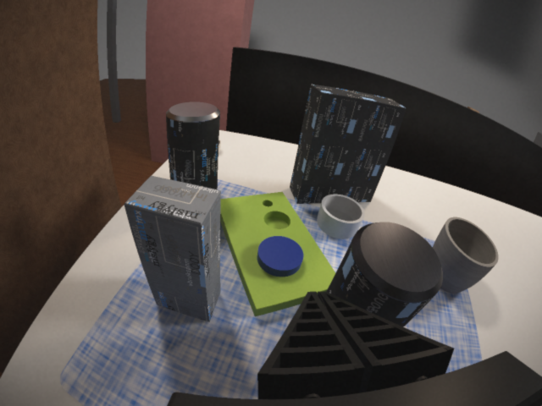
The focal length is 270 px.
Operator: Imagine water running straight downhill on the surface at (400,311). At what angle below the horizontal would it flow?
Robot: approximately 90 deg
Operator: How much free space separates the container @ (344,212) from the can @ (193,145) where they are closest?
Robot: approximately 142 millimeters
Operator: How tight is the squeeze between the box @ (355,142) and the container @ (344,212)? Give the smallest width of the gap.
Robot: approximately 15 millimeters
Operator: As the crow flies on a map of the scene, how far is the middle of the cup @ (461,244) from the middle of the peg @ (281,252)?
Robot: approximately 234 millimeters
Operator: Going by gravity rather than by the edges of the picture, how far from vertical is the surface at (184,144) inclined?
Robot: approximately 0 deg
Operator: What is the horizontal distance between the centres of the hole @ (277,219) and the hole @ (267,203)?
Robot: approximately 33 millimeters
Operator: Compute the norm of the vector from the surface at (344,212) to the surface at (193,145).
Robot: approximately 223 millimeters
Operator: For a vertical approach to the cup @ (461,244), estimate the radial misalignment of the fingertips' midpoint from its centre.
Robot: approximately 244 millimeters
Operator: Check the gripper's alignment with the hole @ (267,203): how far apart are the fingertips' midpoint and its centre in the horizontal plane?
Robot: approximately 191 millimeters
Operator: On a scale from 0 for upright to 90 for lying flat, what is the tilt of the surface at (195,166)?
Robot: approximately 0 deg
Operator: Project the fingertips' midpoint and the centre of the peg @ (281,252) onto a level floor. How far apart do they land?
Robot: approximately 97 millimeters
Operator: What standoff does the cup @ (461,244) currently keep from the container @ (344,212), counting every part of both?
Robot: approximately 101 millimeters
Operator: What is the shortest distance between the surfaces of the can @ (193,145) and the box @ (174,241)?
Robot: approximately 118 millimeters
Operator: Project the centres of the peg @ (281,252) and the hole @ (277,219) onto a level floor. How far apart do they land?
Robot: approximately 62 millimeters
